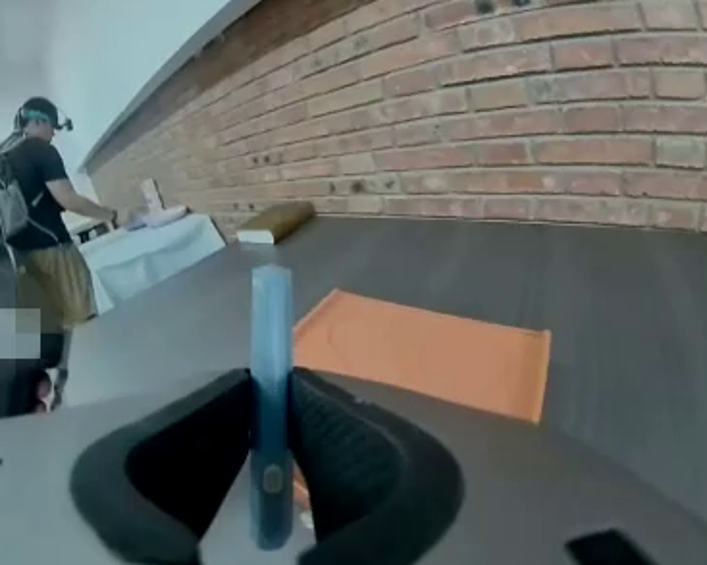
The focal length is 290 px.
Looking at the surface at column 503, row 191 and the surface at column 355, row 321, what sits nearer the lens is the surface at column 355, row 321.
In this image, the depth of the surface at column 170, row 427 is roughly 63mm.
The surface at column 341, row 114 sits 667mm from the camera.
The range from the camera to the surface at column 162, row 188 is 1432mm.
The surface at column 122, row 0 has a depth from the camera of 587mm.
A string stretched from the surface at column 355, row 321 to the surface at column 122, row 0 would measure 1522mm.
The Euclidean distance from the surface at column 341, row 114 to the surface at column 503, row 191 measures 422mm.
